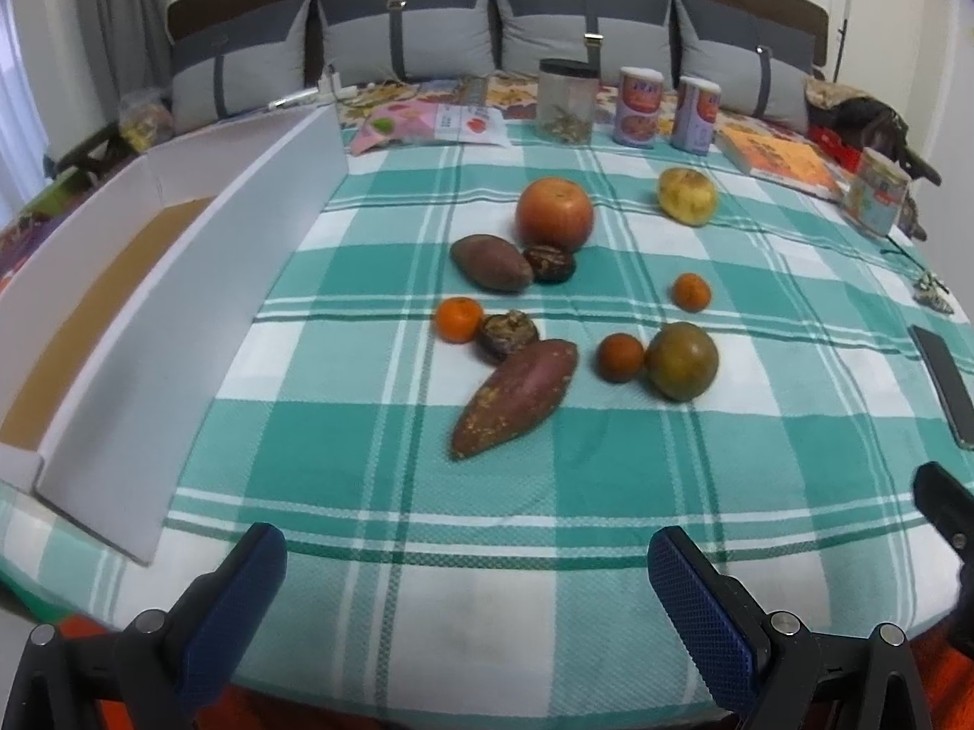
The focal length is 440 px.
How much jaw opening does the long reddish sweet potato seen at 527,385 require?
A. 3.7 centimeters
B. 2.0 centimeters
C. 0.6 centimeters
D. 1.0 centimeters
A
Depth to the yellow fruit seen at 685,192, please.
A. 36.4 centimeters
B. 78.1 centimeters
A
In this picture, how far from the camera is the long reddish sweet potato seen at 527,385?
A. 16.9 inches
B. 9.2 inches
B
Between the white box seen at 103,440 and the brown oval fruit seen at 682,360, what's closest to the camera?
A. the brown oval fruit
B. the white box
B
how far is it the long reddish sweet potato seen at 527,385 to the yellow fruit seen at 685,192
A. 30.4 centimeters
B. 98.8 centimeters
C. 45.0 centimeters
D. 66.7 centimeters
A
